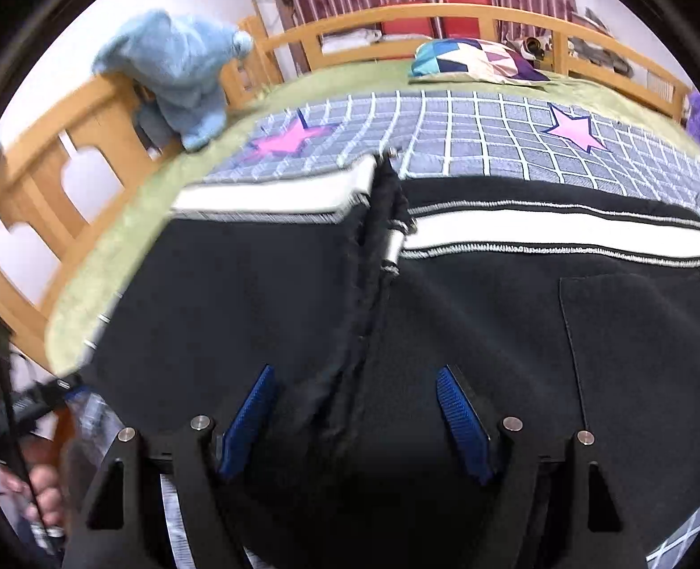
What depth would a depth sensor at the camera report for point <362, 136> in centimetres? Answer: 34.1
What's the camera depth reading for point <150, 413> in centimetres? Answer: 14.3
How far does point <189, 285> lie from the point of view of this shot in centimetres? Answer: 20.7
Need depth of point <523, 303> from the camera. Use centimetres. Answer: 12.9
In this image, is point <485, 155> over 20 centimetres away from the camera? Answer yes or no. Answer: yes
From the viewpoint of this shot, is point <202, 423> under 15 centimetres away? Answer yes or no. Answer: yes
